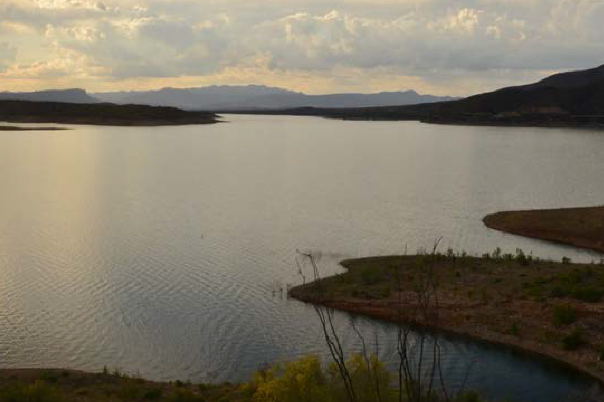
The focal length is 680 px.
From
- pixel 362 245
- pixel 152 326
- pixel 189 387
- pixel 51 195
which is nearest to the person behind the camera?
pixel 189 387

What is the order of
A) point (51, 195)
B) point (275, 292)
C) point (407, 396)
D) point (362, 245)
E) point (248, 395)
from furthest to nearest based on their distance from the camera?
point (51, 195), point (362, 245), point (275, 292), point (248, 395), point (407, 396)

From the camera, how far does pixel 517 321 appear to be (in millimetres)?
23866

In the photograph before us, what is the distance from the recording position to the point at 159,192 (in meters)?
57.0

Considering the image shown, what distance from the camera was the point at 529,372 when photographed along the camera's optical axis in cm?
2068

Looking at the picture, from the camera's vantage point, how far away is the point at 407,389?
25.2 feet

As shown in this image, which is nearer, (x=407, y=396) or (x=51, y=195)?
(x=407, y=396)

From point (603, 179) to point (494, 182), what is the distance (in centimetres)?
1199

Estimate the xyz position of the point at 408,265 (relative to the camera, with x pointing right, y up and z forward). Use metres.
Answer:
(4.88, -2.98, 30.84)

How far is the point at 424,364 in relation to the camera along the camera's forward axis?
19.8 m

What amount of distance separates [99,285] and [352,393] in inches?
863

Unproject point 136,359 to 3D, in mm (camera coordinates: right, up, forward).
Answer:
(-5159, -4954, 20841)

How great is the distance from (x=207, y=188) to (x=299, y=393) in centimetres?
5101

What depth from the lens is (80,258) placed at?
33.1 meters

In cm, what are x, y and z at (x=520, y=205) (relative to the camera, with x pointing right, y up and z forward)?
(1669, -37, 5188)

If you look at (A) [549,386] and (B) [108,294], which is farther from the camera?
(B) [108,294]

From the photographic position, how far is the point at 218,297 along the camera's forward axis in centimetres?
2712

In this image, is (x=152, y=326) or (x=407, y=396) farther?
(x=152, y=326)

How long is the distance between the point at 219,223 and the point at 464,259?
17062mm

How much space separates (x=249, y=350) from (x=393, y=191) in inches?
1557

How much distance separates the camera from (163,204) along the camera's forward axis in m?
51.0

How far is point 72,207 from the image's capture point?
4832 centimetres

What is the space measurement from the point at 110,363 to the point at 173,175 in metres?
51.0
